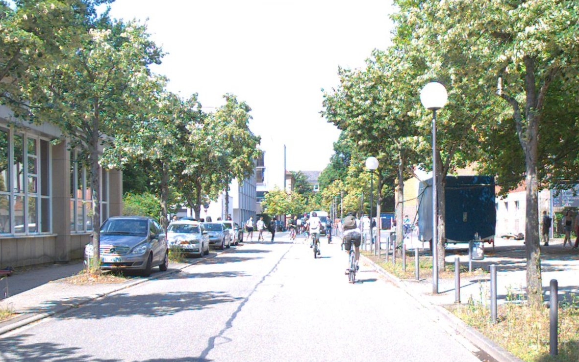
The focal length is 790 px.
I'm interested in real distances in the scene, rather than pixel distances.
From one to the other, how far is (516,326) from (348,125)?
20253 mm

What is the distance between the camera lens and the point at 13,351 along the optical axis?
978 centimetres

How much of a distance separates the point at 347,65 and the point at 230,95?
23.9m

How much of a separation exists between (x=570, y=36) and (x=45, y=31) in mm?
7826

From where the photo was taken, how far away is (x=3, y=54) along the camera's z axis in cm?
1249

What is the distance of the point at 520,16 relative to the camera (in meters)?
10.0

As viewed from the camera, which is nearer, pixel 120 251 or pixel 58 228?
pixel 120 251

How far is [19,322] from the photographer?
40.4ft

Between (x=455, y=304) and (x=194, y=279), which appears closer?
(x=455, y=304)

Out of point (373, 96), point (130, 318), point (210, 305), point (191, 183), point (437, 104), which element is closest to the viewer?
point (130, 318)

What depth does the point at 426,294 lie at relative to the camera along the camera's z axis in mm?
15884

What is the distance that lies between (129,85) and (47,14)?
8.22 metres

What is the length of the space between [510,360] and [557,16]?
13.3 ft

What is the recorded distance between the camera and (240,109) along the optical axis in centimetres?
5314

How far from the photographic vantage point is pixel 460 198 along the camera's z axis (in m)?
31.9

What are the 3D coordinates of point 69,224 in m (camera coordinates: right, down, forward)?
(-7.57, 1.43, 27.67)

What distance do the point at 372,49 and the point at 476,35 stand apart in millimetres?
19259

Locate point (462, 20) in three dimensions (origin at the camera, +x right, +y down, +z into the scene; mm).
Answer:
(2295, -2037, 10539)

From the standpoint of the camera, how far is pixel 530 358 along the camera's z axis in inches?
319

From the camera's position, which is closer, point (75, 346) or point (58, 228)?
point (75, 346)

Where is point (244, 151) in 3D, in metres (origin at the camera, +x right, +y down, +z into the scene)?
(-2.89, -1.81, 52.00)

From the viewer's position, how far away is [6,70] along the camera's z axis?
1321 cm

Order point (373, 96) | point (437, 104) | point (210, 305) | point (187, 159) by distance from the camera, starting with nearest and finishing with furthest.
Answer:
1. point (210, 305)
2. point (437, 104)
3. point (373, 96)
4. point (187, 159)
